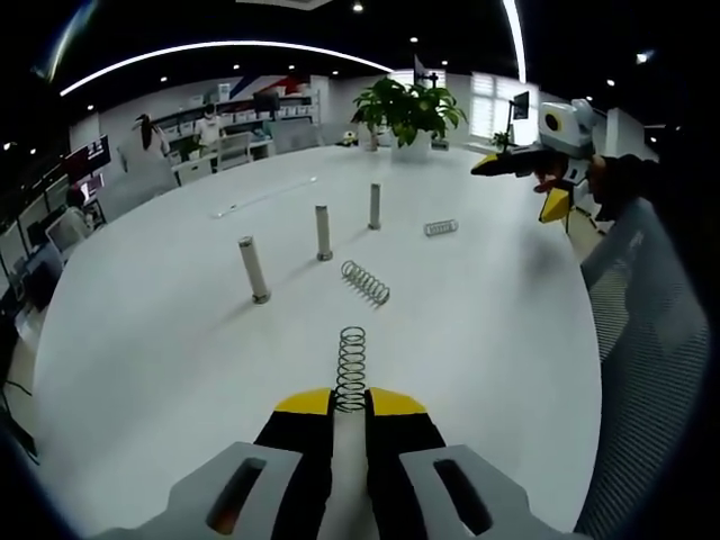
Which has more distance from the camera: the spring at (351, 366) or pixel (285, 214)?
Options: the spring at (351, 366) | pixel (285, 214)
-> pixel (285, 214)
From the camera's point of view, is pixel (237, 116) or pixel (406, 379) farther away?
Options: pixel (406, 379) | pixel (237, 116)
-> pixel (237, 116)
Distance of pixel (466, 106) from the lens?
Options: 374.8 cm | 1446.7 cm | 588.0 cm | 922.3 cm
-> 374.8 cm
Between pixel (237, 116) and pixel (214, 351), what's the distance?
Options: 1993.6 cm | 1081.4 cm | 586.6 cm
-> 586.6 cm
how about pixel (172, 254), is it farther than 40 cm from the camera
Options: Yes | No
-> No
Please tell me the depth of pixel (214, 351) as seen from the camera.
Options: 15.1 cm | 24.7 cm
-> 15.1 cm
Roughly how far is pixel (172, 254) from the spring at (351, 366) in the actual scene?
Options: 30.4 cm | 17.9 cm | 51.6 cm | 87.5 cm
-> 30.4 cm
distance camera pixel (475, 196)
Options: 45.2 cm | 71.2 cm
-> 45.2 cm
